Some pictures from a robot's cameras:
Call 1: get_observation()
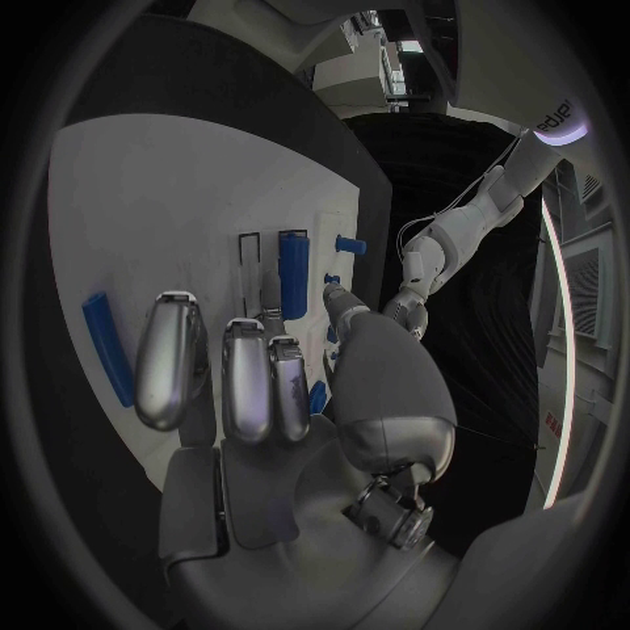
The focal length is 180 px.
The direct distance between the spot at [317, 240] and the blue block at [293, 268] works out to 0.083 m.
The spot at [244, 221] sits 0.127 m from the camera.
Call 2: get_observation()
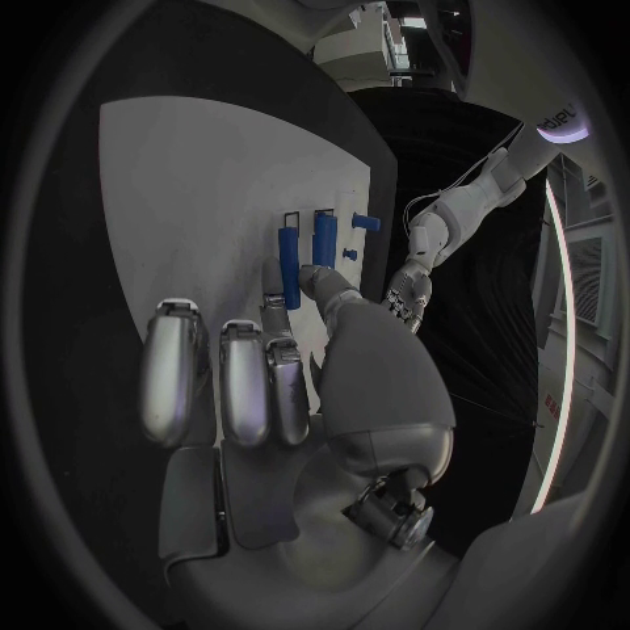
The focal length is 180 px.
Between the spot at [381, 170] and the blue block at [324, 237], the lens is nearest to the blue block at [324, 237].
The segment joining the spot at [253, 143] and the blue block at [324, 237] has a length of 0.093 m.
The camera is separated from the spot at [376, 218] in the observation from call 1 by 0.452 m.
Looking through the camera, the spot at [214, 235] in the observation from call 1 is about 0.108 m away.
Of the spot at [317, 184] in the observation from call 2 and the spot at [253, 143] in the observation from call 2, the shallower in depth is the spot at [253, 143] in the observation from call 2.
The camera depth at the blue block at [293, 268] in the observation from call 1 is 0.150 m.
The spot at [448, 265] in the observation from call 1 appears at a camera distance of 0.335 m.
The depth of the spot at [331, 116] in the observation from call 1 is 0.192 m.
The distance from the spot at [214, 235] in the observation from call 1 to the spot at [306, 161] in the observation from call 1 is 0.129 m.
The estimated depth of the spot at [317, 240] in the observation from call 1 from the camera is 0.217 m.
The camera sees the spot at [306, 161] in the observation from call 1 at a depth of 0.171 m.
